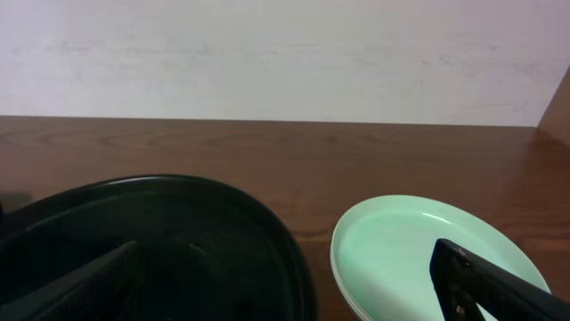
Is the plate at (388, 230) at a distance of less than 700 millimeters from the tips of the gripper fingers? Answer yes or no.
Answer:
yes
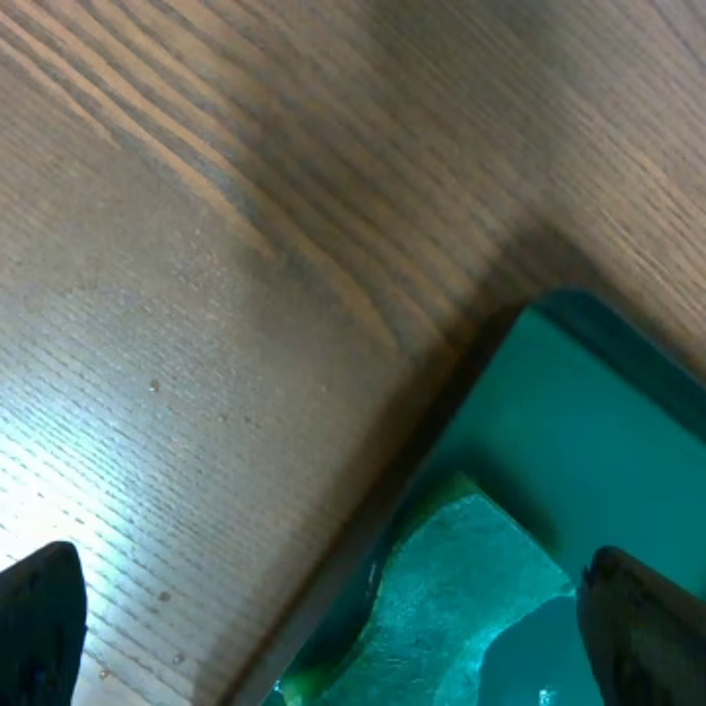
Is the sponge at (471, 575) at a distance of less than 90 millimeters from the tips of the gripper fingers? Answer yes or no.
Answer:
no
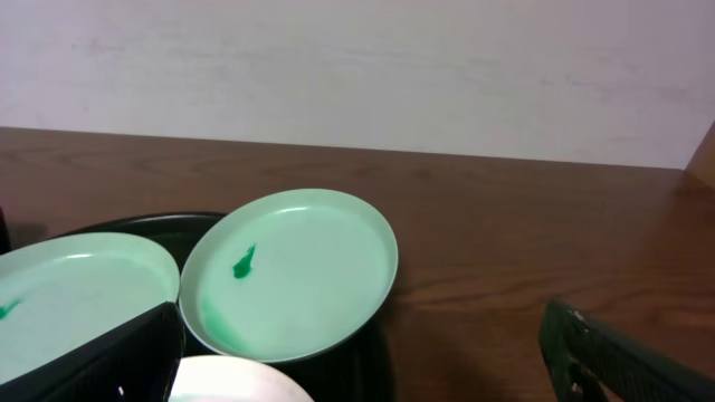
Is the plate at (288, 273) at a distance of less than 100 millimeters from the tips of the gripper fingers? Answer yes or no.
Answer:
no
